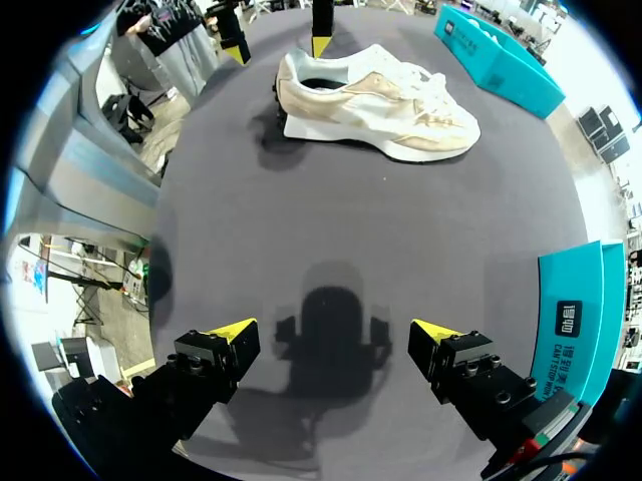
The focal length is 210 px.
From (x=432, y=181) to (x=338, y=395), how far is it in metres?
0.301

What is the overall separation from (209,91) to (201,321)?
45.2 centimetres

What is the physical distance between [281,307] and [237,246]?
9.3 centimetres

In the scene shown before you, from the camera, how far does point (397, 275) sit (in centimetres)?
23.5

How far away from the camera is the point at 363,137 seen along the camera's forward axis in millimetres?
244

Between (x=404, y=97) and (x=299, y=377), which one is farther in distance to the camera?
(x=299, y=377)

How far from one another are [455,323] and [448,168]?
0.214 metres

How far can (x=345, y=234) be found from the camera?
0.244 metres

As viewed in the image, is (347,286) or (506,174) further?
(506,174)

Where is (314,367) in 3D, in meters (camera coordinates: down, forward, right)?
(0.141, 0.217, -0.024)

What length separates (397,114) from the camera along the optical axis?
7.88 inches

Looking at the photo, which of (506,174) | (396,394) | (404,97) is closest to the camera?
(404,97)

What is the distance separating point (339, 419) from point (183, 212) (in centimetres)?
35.9

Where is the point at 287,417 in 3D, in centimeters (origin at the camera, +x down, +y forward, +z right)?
(22.2, 20.2, -6.2)

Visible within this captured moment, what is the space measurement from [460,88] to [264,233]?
0.491 meters

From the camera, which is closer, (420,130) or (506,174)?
(420,130)

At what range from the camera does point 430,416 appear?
0.198 metres

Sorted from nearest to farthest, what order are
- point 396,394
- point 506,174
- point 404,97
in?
point 404,97
point 396,394
point 506,174

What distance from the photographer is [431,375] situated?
0.238 ft

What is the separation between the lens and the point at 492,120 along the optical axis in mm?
284

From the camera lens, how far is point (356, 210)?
0.249 metres

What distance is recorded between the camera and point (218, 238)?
0.800 feet

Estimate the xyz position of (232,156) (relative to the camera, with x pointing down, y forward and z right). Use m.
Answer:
(-0.133, 0.266, -0.152)
